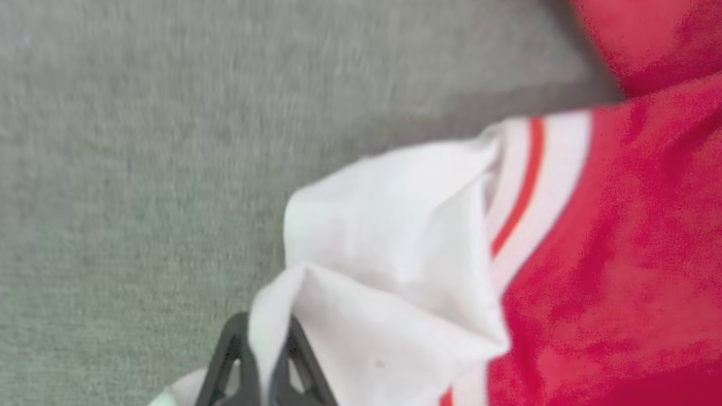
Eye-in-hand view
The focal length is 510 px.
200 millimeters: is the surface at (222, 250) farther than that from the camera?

No

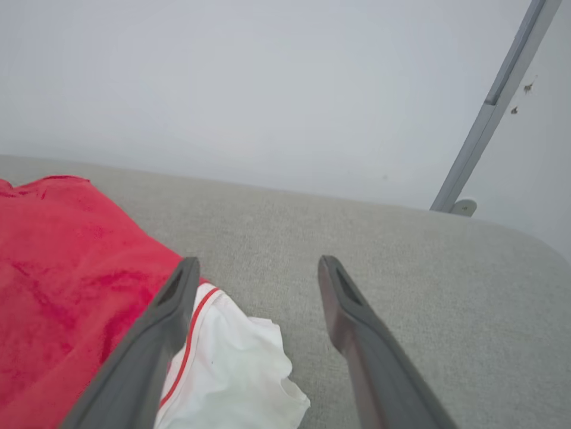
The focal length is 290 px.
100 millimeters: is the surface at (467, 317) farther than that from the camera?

Yes

